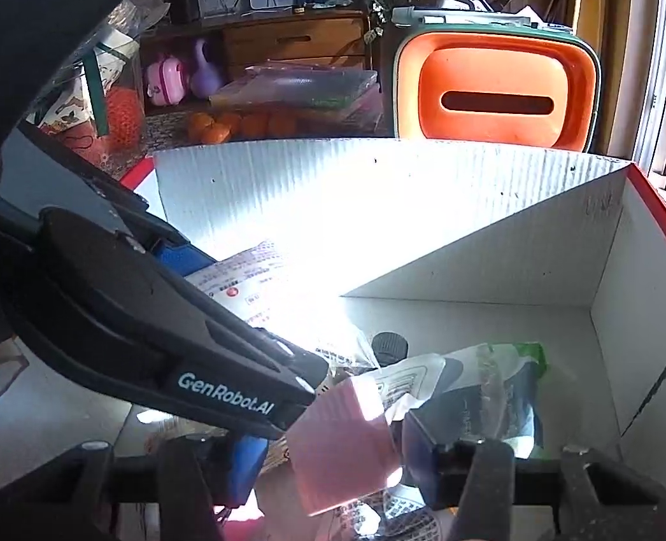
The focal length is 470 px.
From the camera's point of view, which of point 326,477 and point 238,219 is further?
point 238,219

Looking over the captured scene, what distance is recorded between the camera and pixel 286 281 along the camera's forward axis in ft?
0.634

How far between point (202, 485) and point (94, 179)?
0.430 feet

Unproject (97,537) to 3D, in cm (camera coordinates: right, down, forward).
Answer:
(-3.3, 3.6, 5.2)

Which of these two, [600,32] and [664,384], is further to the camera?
[600,32]

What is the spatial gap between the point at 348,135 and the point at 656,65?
128.5 centimetres

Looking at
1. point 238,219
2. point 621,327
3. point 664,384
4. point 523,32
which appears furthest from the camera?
point 523,32

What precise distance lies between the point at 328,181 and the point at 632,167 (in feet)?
0.554

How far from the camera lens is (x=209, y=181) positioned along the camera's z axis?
0.270 meters

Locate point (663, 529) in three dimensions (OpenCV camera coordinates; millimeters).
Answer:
(50, 37, 50)

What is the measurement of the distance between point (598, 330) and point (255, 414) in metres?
0.238

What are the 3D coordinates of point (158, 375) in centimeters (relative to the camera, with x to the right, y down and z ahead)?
(-3.5, 2.1, 8.9)

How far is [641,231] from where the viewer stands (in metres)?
0.202

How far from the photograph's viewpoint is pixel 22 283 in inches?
2.99

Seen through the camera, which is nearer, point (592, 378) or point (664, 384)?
point (664, 384)

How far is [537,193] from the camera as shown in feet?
0.790

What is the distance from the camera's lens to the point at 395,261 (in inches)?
11.19

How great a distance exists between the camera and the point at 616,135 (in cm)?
135.6

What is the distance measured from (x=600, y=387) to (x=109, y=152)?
561 millimetres

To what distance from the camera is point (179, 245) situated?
0.643ft

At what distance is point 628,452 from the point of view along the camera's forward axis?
7.47 inches

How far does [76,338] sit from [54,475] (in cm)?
2.6

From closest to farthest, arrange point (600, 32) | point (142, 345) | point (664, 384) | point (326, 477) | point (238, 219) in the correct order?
point (142, 345)
point (326, 477)
point (664, 384)
point (238, 219)
point (600, 32)
